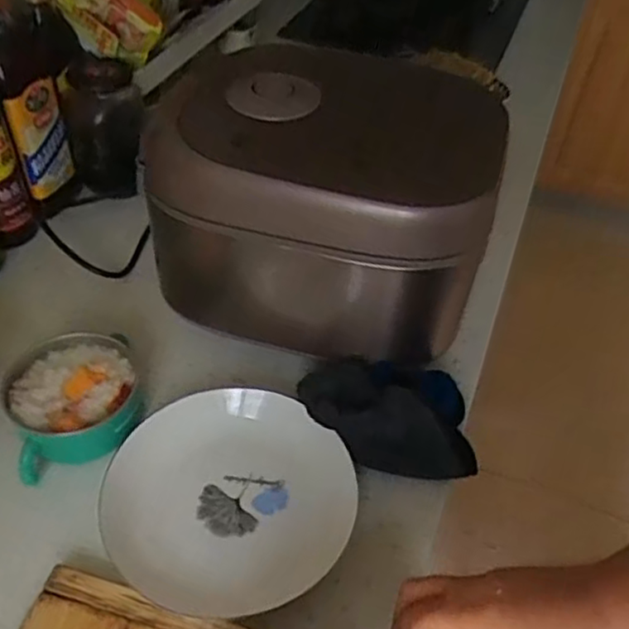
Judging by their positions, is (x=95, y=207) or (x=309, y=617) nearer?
(x=309, y=617)

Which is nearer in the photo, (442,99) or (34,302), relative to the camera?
(442,99)

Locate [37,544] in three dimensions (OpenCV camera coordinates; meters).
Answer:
(-0.220, 0.183, 0.520)

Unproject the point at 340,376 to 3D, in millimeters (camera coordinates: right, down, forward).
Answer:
(23, 55, 582)

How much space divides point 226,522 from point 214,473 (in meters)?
0.045

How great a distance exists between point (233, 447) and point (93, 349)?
16.2 centimetres

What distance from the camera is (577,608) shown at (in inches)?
12.51

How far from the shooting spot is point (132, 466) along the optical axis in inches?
21.33

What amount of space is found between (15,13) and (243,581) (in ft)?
2.051

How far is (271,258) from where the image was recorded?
0.622 meters

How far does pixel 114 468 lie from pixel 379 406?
22.4 centimetres

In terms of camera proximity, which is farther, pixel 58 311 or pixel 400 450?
pixel 58 311

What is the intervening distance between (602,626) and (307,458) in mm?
282

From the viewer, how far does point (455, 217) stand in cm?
50.0

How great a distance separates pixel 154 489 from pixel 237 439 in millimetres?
79

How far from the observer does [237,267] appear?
2.083 feet

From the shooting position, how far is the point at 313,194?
19.70 inches

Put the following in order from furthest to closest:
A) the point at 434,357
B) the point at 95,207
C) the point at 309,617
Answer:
the point at 95,207, the point at 434,357, the point at 309,617

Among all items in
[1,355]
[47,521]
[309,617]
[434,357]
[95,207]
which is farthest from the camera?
[95,207]

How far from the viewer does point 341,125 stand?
0.712m

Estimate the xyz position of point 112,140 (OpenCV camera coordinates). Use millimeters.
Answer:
(-250, -215, 809)

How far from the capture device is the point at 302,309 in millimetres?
652

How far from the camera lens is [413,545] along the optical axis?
1.782 feet
